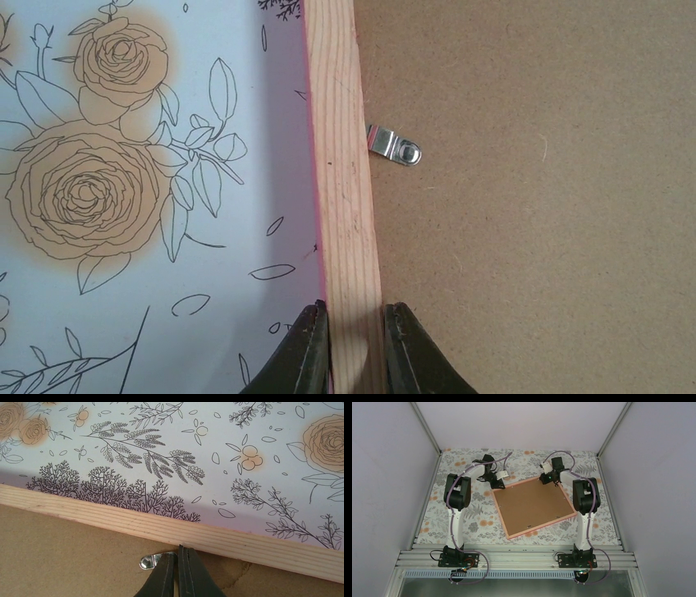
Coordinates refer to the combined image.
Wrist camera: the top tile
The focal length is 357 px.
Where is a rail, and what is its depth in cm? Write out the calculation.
Position in the image: (344, 164)
Edges: (319, 199), (372, 194)
Span in pixels = sqrt((372 - 319)^2 + (199 - 194)^2) = 53 px
Physical span: about 1.4 cm
Distance = focal length * physical span / span in pixels = 357 * 1.4 / 53 = 9.4 cm
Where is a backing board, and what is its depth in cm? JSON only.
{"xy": [533, 206], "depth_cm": 11.2}
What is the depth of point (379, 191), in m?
0.11
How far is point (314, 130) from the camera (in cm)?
9.6
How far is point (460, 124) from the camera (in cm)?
11.5
